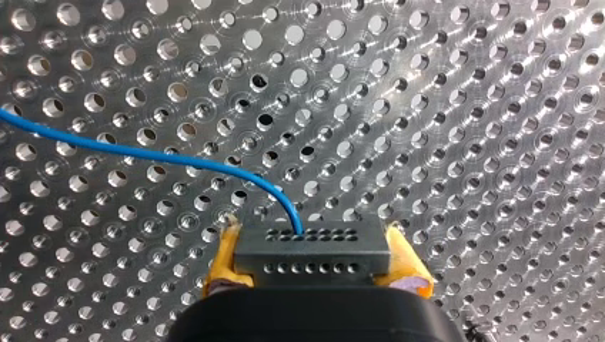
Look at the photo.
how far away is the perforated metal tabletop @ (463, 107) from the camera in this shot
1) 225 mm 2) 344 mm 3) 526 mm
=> 1) 225 mm
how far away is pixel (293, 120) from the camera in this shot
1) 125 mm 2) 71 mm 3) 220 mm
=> 3) 220 mm
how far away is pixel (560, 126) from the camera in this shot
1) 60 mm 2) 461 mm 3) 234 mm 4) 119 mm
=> 3) 234 mm
